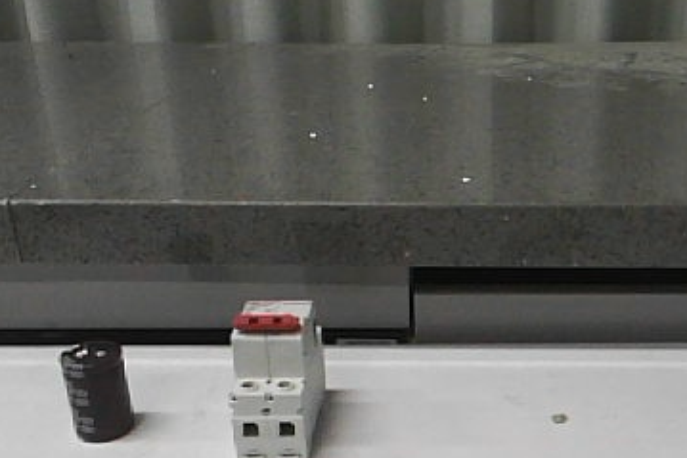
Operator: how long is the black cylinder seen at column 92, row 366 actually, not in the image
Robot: 5.1 centimeters.
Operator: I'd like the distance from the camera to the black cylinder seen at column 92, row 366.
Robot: 47.6 centimeters.
